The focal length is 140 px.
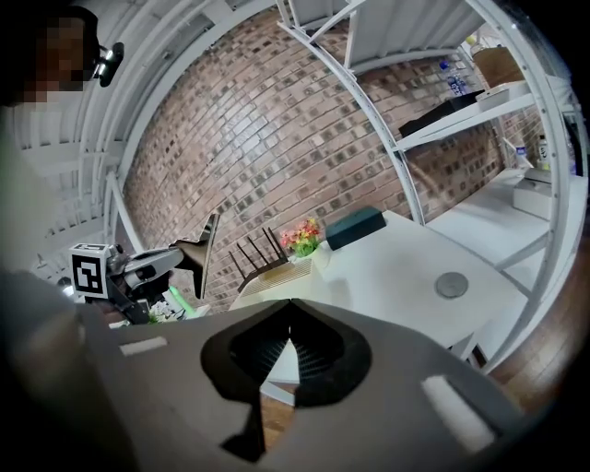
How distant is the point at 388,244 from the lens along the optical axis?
1.240 ft

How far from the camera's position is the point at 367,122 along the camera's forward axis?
48.3 cm

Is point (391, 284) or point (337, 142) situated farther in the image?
point (337, 142)

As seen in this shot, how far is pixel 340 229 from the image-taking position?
0.542m

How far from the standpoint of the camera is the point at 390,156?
479 mm

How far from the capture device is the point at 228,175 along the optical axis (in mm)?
702

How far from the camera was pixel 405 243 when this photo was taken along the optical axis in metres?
0.335

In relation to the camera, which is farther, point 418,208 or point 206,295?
point 206,295

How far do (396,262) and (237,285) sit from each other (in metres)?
0.986

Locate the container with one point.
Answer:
(276,272)

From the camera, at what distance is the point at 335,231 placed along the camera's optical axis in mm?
548

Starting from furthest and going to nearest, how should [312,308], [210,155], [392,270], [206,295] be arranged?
[206,295], [210,155], [392,270], [312,308]

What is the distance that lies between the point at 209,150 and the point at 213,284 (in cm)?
98.3

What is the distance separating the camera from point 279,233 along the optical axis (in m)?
0.747

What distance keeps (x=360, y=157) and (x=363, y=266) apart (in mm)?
481

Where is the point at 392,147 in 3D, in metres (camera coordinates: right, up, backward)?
(0.407, 0.347, -0.452)

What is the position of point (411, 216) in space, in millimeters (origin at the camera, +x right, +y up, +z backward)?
(583, 79, -565)

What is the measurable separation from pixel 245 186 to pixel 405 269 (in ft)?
2.461
